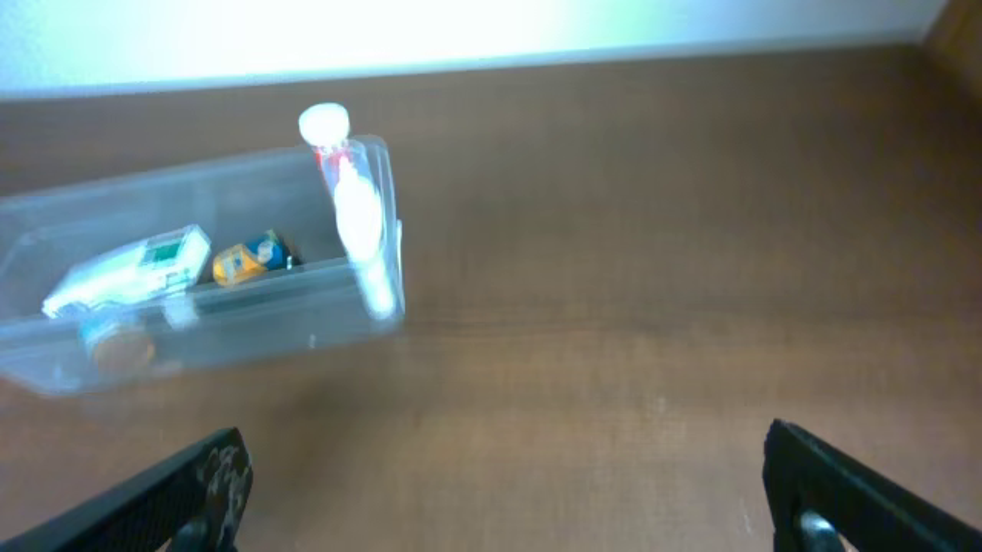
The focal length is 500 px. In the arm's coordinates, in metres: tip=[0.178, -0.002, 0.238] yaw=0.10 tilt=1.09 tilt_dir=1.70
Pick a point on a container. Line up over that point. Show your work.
Container: at (206, 328)
Spot straight below the gripper: below the image
Offset right in the image ≈ -0.214 m
Offset up in the image ≈ 0.154 m
Image right, in the arm's axes = (cos(yaw), sin(yaw)) = (cos(0.10), sin(0.10)) = (0.995, 0.100)
Image up, in the arm's axes = (-sin(yaw), cos(yaw)) = (-0.100, 0.995)
Move = offset right × image right + offset up × image up = -0.214 × (0.995, 0.100) + 0.154 × (-0.100, 0.995) = (-0.228, 0.132) m
Target = tip + move = (0.178, -0.002) + (-0.228, 0.132) = (-0.050, 0.130) m
Distance to move = √((-0.228)² + 0.132²) = 0.263 m
Already lined up (within 0.02 m)? 0.263 ≥ 0.02, so no
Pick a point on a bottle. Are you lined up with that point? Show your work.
Bottle: at (326, 123)
Spot straight below the gripper: below the image
Offset right in the image ≈ -0.123 m
Offset up in the image ≈ 0.268 m
Image right, in the arm's axes = (cos(yaw), sin(yaw)) = (cos(0.10), sin(0.10)) = (0.995, 0.100)
Image up, in the arm's axes = (-sin(yaw), cos(yaw)) = (-0.100, 0.995)
Move = offset right × image right + offset up × image up = -0.123 × (0.995, 0.100) + 0.268 × (-0.100, 0.995) = (-0.149, 0.254) m
Target = tip + move = (0.178, -0.002) + (-0.149, 0.254) = (0.029, 0.252) m
Distance to move = √((-0.149)² + 0.254²) = 0.294 m
Lined up (within 0.02 m)? 0.294 ≥ 0.02, so no
